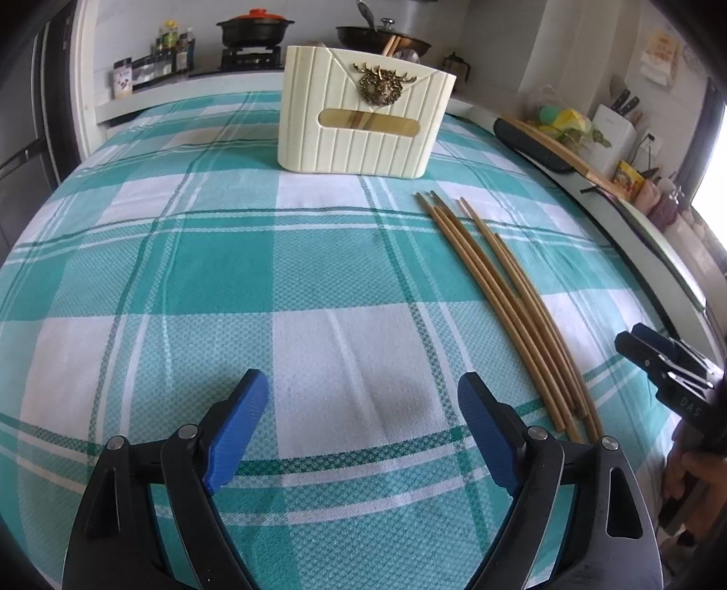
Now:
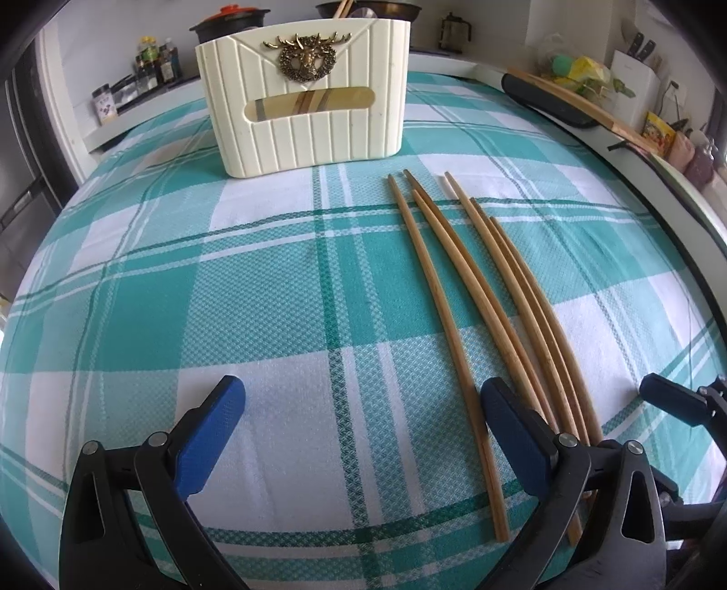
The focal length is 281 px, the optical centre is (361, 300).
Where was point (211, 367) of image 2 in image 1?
[307, 311]
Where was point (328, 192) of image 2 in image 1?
[377, 197]
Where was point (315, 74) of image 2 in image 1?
[383, 101]
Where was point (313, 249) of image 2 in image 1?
[378, 235]
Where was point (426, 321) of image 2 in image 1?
[465, 292]
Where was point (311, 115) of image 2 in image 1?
[370, 133]
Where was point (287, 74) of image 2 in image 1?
[363, 95]
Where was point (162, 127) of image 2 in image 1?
[184, 113]
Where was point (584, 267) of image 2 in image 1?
[559, 275]
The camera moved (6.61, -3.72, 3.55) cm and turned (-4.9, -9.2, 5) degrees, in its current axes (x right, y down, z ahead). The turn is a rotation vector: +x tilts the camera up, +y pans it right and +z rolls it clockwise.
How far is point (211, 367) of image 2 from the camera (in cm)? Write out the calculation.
In image 1: (307, 311)
Lens distortion: too large to triangulate
Depth by eye: about 11.5 cm
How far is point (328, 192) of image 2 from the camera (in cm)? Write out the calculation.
In image 1: (377, 197)
Lens distortion: small
With the camera's turn undone = (377, 197) rotated by (4.9, 9.2, -5) degrees = (414, 163)
Shift in x = 414 - 328 = 86 px
Pixels from centre = 414 - 361 = 53 px
Depth = (focal length * move right - pixels from centre * move ahead) / shift = (281 * 6.61 - 53 * 3.55) / 86 = (1857.41 - 188.15) / 86 = 1669.26 / 86 = 19.4 cm
